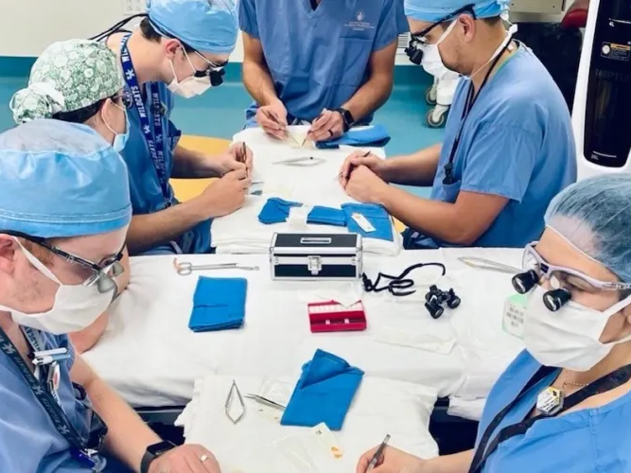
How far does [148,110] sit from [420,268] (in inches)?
37.7

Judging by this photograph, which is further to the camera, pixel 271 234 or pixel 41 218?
pixel 271 234

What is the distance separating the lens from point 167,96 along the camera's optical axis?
2405 millimetres

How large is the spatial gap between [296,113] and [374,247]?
115 centimetres

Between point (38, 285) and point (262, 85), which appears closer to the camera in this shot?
point (38, 285)

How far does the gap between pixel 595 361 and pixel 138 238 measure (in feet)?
4.42

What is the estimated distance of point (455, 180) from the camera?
218 cm

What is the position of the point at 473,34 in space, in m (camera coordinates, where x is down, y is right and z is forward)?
(-0.55, 0.43, 1.98)

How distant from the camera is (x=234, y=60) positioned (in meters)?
5.52

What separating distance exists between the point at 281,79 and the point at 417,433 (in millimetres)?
1873

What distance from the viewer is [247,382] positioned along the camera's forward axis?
156 cm

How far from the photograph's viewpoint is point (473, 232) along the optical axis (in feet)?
6.72

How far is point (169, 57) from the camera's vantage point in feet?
6.92

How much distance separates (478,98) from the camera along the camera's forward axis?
204 cm

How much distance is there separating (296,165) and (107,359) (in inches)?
43.5

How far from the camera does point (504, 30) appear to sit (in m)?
2.03

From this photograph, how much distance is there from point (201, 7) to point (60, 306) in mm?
1151

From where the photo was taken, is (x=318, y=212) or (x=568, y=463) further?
(x=318, y=212)

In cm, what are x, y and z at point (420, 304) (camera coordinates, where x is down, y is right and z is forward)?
(17, 26, 180)

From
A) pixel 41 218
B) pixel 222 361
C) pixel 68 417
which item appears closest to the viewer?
pixel 41 218

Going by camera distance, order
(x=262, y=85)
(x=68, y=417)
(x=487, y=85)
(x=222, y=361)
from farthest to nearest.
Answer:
(x=262, y=85), (x=487, y=85), (x=222, y=361), (x=68, y=417)

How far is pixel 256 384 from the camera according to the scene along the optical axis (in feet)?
5.10

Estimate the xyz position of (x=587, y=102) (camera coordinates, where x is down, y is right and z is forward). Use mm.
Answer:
(-644, 1310, 3473)
